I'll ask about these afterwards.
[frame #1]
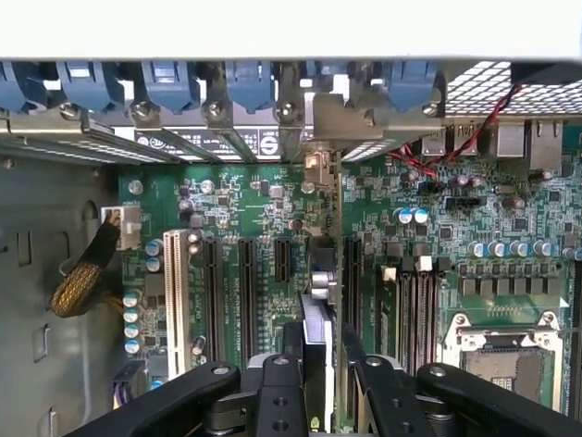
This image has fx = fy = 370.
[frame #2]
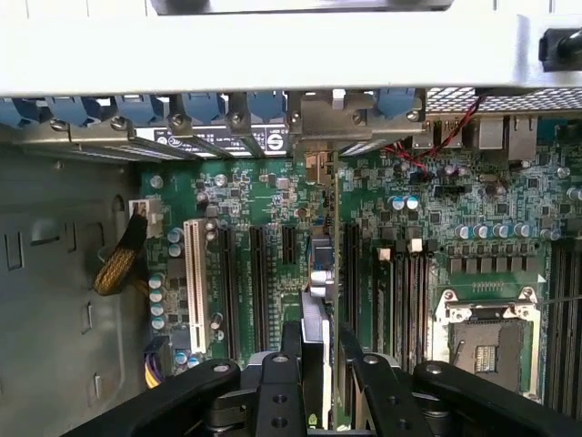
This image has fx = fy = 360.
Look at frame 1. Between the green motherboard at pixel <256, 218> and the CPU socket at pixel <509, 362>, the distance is 17.9 cm.
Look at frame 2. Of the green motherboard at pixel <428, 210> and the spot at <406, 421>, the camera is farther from the green motherboard at pixel <428, 210>.
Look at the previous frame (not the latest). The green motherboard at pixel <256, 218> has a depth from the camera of 21.3 cm.
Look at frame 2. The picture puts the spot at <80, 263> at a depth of 17.5 cm.
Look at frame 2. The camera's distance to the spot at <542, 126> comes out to 22.4 cm.
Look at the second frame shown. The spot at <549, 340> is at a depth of 24.7 cm.
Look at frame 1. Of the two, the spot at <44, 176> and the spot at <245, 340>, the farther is the spot at <245, 340>.
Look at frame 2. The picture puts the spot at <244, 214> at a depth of 23.5 cm.
